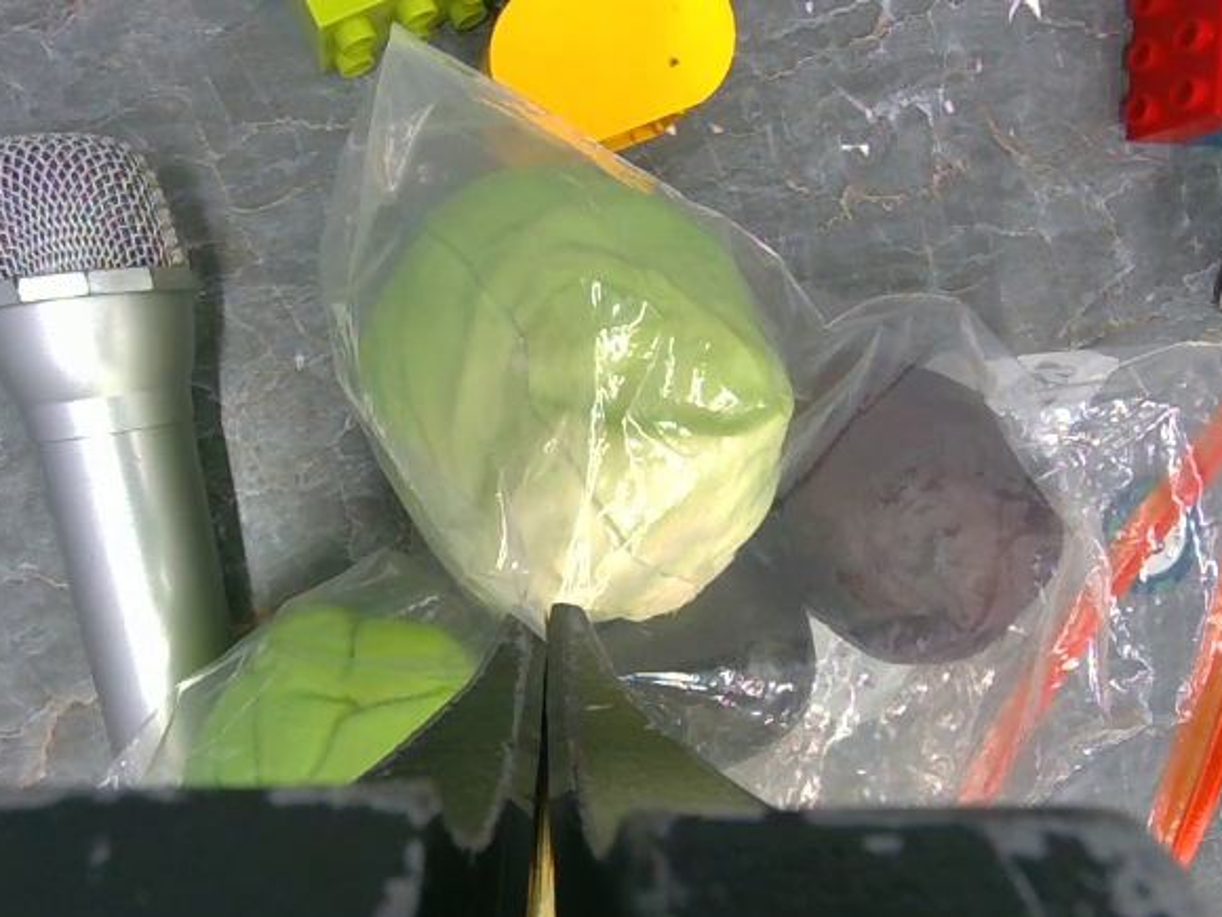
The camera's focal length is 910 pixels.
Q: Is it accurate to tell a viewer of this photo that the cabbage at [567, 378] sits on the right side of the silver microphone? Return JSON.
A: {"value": "yes"}
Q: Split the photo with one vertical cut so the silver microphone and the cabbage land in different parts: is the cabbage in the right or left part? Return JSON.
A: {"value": "right"}
